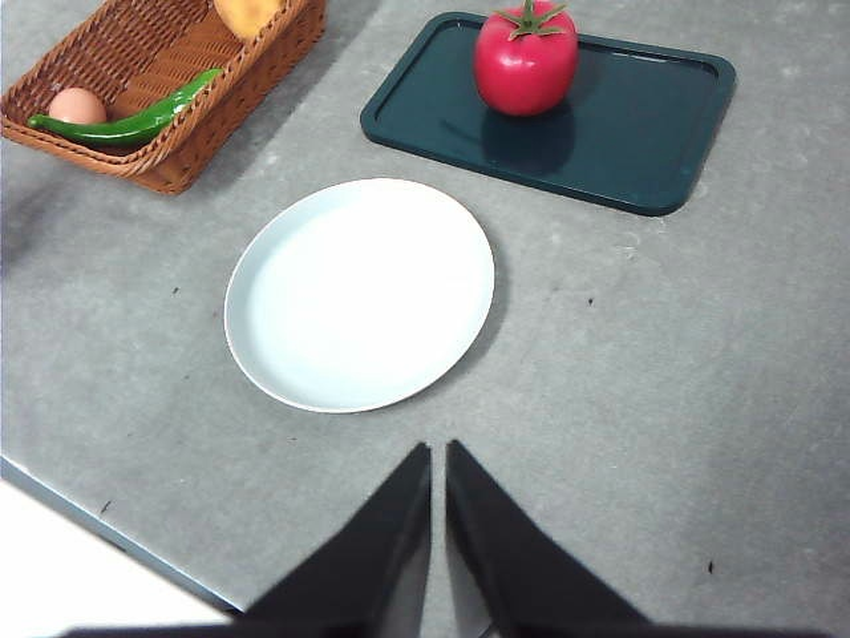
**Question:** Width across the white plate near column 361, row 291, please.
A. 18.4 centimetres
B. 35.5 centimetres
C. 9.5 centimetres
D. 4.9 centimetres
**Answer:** A.

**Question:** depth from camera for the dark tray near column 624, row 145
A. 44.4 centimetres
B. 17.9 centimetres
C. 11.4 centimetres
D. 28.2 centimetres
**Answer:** A.

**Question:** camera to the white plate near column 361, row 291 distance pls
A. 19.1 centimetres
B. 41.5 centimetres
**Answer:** B.

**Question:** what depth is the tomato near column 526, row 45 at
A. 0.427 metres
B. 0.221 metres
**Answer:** A.

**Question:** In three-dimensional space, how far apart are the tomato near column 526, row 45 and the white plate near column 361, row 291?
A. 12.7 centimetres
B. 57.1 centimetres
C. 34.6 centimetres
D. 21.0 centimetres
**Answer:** D.

